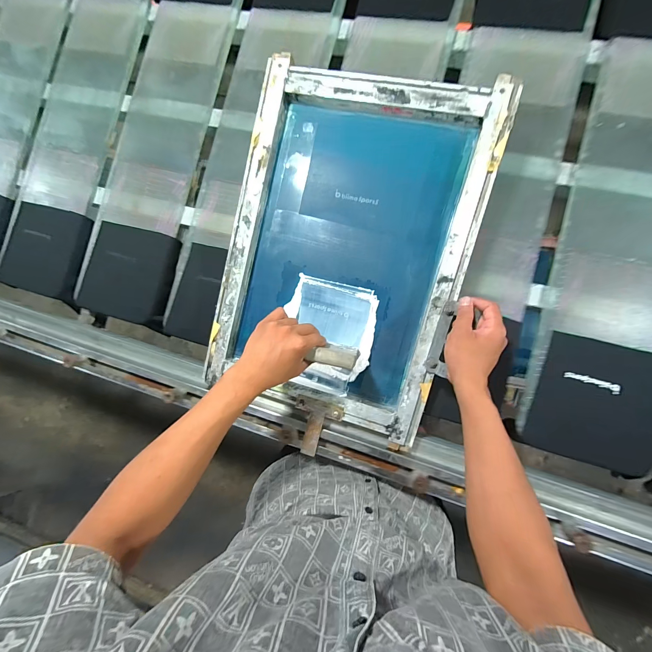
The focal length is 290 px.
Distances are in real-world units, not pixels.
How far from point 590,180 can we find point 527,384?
0.374m

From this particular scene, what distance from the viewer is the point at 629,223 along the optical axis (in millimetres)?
479

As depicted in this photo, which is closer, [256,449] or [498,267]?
[498,267]

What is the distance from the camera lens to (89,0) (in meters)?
0.684

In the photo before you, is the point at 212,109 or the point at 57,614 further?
the point at 212,109

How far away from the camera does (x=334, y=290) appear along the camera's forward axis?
520 mm

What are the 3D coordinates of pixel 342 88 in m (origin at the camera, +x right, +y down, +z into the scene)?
(0.027, -0.382, 0.469)

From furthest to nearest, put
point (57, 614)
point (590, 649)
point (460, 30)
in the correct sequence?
point (460, 30)
point (590, 649)
point (57, 614)

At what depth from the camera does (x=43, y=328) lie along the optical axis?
656 millimetres

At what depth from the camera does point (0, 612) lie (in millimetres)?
195

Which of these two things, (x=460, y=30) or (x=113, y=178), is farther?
(x=113, y=178)

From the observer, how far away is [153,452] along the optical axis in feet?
1.055

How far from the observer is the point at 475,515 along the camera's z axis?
34.3 cm

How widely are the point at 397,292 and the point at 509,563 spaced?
1.210ft

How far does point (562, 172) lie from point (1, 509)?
2.758 meters

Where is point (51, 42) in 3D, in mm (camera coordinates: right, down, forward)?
(-661, -683, 704)

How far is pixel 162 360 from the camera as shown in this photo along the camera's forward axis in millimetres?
610

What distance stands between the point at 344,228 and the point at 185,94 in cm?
48.9

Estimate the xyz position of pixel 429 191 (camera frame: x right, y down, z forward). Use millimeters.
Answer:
(170, -220, 478)

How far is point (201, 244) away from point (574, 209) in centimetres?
69.5

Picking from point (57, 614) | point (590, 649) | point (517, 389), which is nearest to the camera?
point (57, 614)

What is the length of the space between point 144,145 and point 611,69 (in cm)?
90.4

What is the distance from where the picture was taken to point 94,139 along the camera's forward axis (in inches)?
25.96
